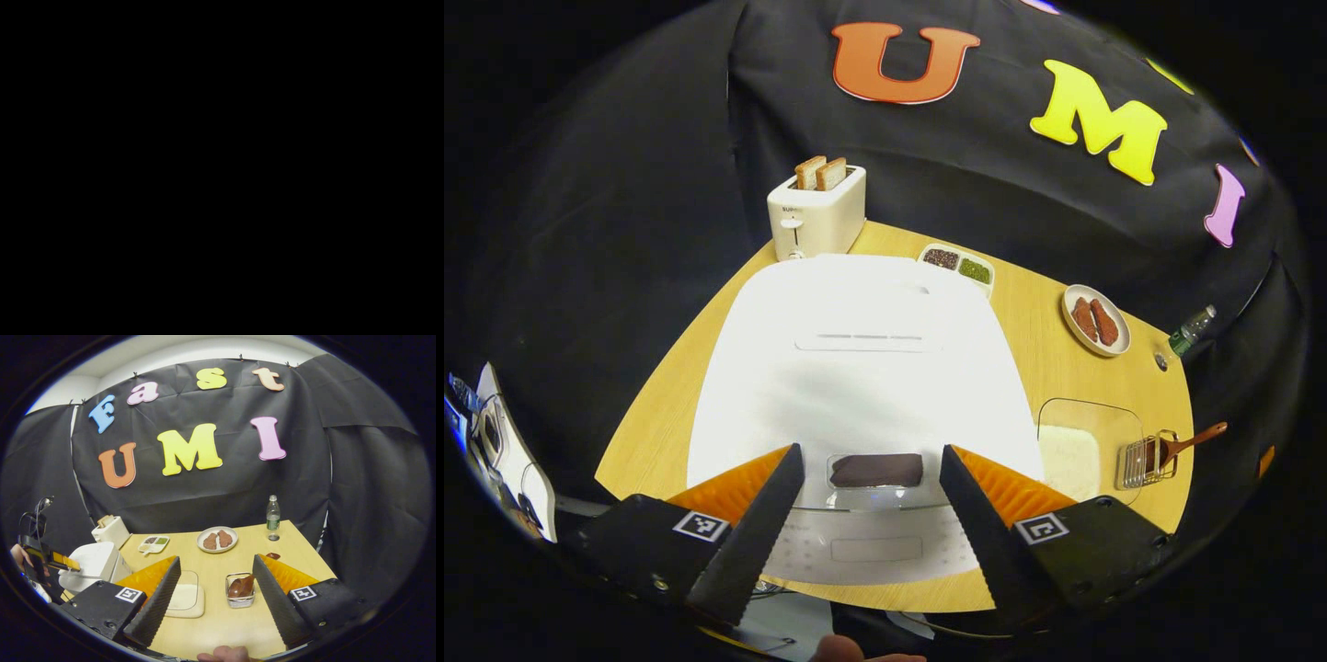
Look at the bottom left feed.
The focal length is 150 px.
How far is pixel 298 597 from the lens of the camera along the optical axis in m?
0.056

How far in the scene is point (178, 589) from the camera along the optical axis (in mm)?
377

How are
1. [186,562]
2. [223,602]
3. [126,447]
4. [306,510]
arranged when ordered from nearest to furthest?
[223,602], [186,562], [126,447], [306,510]

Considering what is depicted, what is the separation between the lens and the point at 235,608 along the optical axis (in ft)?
0.973

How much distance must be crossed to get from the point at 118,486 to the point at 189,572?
29.49 inches

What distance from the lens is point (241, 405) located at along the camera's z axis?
71.2 cm

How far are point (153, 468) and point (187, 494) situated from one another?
275 millimetres

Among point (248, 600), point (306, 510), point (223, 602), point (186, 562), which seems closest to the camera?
point (248, 600)

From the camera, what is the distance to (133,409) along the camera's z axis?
2.230ft

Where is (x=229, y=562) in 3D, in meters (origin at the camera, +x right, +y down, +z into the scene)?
(0.046, 0.280, 0.514)

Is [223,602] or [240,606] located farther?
[223,602]

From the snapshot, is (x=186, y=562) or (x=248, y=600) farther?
(x=186, y=562)

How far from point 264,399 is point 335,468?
2.214 ft

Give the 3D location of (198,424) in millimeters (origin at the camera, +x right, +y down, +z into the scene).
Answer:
(-110, -491, 753)

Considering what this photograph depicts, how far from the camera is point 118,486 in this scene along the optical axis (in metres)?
0.797

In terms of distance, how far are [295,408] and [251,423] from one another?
1.197 ft

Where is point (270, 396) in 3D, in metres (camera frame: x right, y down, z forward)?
(0.346, -0.751, 0.683)

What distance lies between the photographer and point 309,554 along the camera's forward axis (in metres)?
0.451

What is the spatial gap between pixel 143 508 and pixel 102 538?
1.147ft

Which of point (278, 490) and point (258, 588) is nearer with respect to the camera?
point (258, 588)

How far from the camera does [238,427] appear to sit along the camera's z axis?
0.751 m

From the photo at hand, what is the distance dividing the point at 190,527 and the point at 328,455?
1.065 m

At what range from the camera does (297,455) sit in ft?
2.506
